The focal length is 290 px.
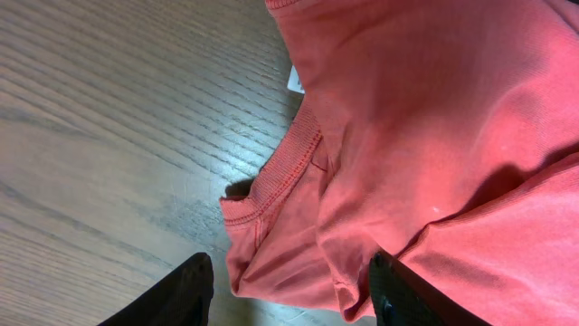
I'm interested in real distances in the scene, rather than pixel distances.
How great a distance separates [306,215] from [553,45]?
0.460ft

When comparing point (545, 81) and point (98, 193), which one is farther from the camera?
point (98, 193)

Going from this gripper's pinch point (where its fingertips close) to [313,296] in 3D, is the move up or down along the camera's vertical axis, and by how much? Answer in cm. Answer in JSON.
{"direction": "down", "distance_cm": 5.3}

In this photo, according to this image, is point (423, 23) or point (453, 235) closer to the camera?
point (423, 23)

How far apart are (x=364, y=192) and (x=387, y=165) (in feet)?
0.061

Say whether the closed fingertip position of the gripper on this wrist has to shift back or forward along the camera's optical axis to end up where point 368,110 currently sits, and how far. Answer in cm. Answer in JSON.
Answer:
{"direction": "forward", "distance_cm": 4.8}

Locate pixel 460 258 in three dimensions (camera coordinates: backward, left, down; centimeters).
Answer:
(-16.7, -9.6, 5.4)

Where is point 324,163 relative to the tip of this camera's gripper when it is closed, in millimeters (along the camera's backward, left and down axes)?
(-65, -19, -34)

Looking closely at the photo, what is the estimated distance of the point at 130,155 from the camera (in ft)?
0.581

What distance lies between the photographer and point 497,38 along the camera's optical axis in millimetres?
128

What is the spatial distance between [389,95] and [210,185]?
11.4 cm

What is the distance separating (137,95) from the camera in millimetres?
164

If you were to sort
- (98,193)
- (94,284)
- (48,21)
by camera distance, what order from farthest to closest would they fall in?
(94,284) → (98,193) → (48,21)

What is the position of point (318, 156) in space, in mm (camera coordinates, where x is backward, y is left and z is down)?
(-160, -15, -4)

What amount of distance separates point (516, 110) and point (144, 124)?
195 mm

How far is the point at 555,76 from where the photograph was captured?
5.18 inches

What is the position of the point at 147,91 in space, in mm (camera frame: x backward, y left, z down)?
(-163, 81, -40)

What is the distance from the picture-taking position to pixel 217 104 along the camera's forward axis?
0.163m

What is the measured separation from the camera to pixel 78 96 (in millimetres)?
167

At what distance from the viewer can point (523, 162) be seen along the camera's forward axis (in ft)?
0.485

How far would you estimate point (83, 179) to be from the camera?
0.185 meters

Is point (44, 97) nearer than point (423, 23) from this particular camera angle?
No

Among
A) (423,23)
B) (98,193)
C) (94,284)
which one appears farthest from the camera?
(94,284)

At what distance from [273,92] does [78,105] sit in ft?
0.375

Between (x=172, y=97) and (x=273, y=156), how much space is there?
0.215ft

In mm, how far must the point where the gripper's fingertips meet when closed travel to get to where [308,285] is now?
102

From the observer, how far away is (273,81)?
15.7cm
